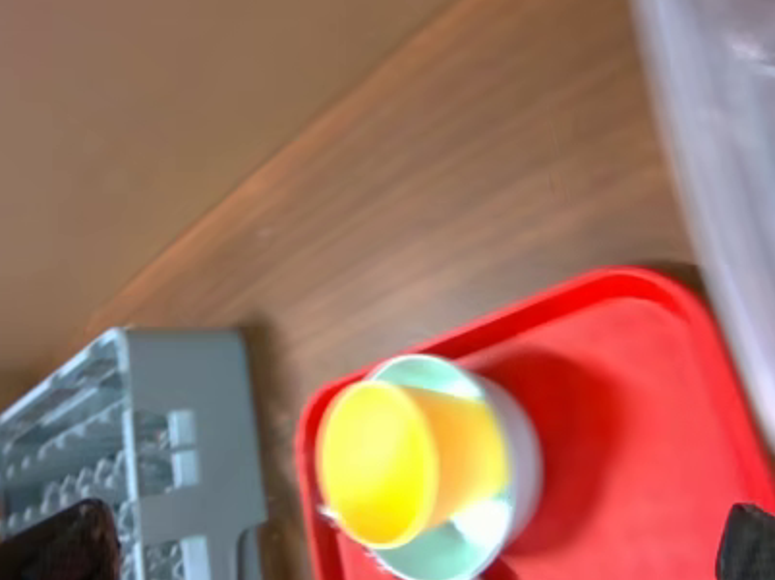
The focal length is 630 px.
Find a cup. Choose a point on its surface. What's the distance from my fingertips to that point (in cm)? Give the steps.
Where the fingertips would meet: at (415, 532), depth ≈ 9.5 cm
Cup: at (399, 451), depth ≈ 32.1 cm
Forward = object depth − fingertip depth = 32.1 − 9.5 = 22.6 cm
Right of the fingertips ≈ -0.9 cm
Down from the fingertips ≈ 4.2 cm
Distance = √(forward² + right² + down²) = √(22.6² + (-0.9)² + 4.2²) = 23.0 cm
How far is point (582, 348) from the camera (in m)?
0.321
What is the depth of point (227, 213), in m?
0.569
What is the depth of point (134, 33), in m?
0.371
